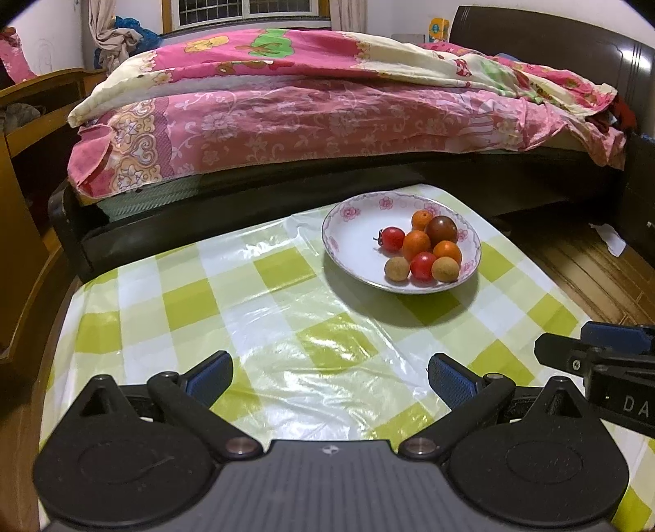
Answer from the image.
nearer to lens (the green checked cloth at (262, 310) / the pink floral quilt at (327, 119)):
The green checked cloth
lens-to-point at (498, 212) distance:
605 mm
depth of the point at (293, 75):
342 mm
